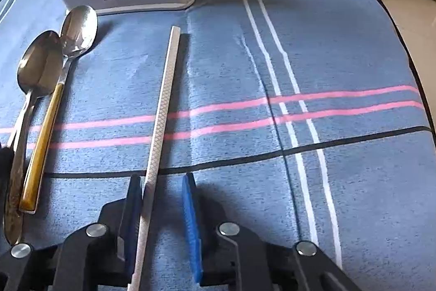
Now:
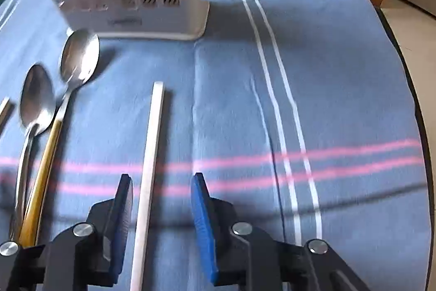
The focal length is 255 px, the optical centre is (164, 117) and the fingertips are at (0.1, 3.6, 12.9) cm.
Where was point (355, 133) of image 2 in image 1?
[351, 78]
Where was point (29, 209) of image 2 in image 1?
[30, 173]
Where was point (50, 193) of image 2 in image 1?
[51, 155]
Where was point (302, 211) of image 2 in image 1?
[303, 147]
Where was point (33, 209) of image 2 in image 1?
[34, 172]
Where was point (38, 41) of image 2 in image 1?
[37, 26]
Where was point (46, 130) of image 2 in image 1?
[47, 95]
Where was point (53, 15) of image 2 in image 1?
[51, 3]
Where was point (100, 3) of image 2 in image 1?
out of view
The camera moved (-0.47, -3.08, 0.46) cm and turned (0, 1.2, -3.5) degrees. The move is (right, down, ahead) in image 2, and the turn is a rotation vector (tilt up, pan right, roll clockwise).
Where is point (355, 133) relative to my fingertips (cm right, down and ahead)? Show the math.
Same point in image 1: (351, 78)
Lens distortion: too large to triangulate
Depth by eye ≈ 14.2 cm
Right of the camera ≈ 13.5 cm
Down from the camera ≈ 1.1 cm
From the fingertips = (right, down, depth) - fingertips = (13.5, 1.1, 14.2) - (0.1, 3.6, 12.9) = (13.4, -2.5, 1.3) cm
Between the fingers? no
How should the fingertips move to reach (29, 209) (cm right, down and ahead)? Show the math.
Same point in image 1: (30, 173)
Lens distortion: too large to triangulate
Depth by eye ≈ 14.0 cm
Right of the camera ≈ -8.7 cm
Down from the camera ≈ 5.9 cm
From the fingertips = (right, down, depth) - fingertips = (-8.7, 5.9, 14.0) - (0.1, 3.6, 12.9) = (-8.8, 2.3, 1.1) cm
Between the fingers? no
